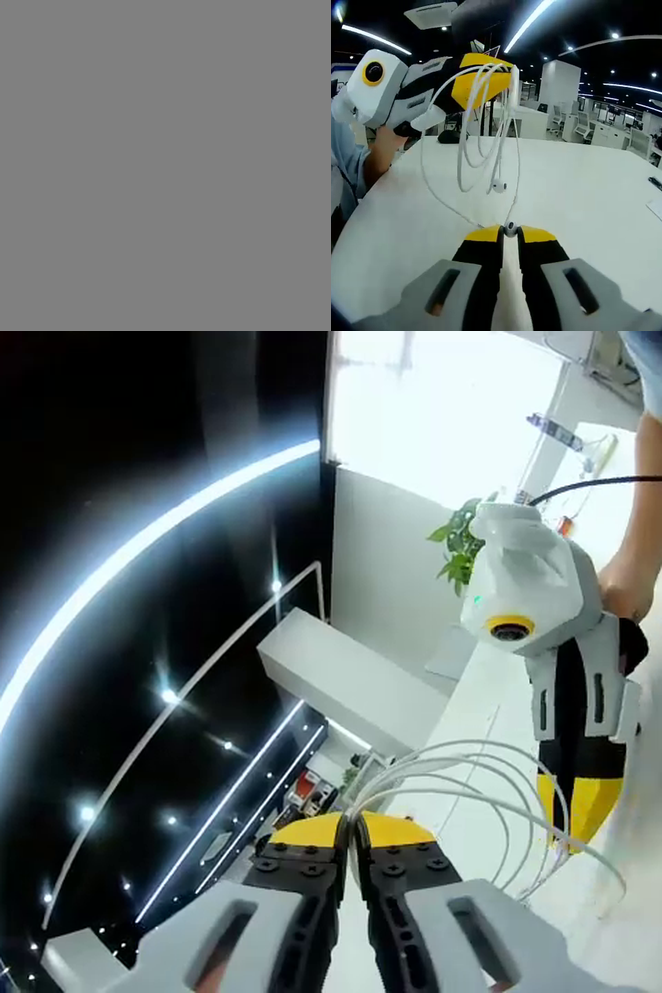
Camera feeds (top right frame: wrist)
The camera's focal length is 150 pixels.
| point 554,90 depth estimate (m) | 3.81 |
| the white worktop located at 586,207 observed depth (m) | 0.22 |
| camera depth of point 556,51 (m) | 3.15 |
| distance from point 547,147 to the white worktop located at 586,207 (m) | 0.32 |
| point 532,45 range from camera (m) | 3.15 |
